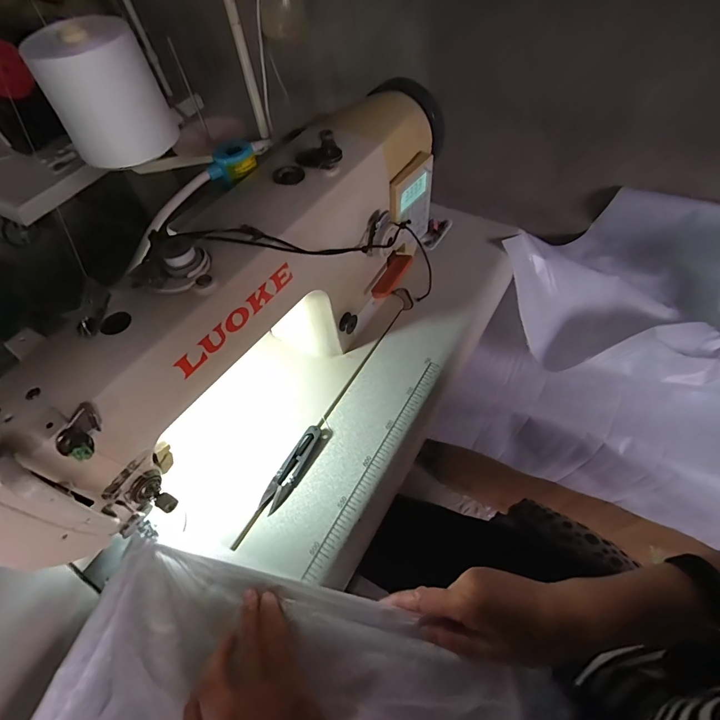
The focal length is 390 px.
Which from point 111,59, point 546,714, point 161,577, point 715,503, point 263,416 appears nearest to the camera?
point 546,714

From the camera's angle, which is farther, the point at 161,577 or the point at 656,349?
the point at 656,349

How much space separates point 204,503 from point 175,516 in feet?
0.096

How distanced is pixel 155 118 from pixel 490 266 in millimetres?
586

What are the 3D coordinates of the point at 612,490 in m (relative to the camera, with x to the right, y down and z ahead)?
(0.459, 0.238, 0.716)

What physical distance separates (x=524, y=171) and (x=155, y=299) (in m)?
1.024

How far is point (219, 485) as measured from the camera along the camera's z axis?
441 mm

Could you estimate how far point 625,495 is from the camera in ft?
2.335

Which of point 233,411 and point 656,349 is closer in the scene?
point 233,411

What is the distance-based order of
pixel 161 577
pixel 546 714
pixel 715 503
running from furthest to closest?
pixel 715 503 > pixel 161 577 > pixel 546 714

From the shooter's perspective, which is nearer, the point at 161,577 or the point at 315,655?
the point at 315,655

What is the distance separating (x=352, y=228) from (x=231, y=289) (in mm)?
162

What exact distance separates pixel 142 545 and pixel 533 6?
1.132 meters

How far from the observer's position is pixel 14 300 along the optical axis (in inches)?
77.18

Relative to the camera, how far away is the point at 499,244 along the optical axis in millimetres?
611

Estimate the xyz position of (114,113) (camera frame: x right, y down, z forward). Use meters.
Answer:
(-0.374, -0.377, 0.601)

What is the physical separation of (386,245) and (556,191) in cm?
69.3

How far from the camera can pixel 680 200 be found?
730 millimetres

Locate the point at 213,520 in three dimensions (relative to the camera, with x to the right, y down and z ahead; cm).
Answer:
(-15.4, 16.8, 41.3)

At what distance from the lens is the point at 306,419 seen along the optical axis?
1.598 ft

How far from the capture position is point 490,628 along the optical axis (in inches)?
12.05

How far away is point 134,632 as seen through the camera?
35.1cm

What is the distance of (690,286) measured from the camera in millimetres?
830
